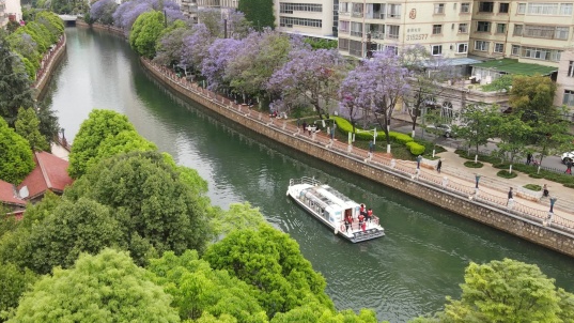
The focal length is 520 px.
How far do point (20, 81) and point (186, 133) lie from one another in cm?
1840

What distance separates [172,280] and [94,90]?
2601 inches

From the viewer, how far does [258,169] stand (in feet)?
148

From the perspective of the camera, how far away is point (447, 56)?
179 ft

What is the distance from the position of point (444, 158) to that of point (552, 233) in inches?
480

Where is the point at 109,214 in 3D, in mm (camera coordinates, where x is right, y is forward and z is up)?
(-7009, 20159, -2089)

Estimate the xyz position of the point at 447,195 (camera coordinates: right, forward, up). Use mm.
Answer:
(10980, 35543, -2316)

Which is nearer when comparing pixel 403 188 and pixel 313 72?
pixel 403 188

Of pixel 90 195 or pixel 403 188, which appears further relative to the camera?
pixel 403 188

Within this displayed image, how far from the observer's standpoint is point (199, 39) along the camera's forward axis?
228 feet

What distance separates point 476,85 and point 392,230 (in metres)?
21.1

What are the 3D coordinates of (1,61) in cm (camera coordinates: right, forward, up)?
(-2348, 4215, 822)

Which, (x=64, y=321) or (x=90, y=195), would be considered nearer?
(x=64, y=321)

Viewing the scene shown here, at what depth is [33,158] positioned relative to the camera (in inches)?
1437

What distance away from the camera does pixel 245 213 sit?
25.3m

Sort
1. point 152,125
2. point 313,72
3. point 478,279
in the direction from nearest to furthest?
point 478,279 < point 313,72 < point 152,125

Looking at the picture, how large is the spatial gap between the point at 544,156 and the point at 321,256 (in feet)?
62.1

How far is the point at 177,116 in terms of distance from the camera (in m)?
63.9

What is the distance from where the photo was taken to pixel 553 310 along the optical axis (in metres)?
14.9

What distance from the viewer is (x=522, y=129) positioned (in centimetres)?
3594

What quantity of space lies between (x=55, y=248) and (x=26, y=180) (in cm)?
1858

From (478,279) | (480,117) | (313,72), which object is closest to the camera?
(478,279)

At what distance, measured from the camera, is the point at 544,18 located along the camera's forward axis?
1888 inches
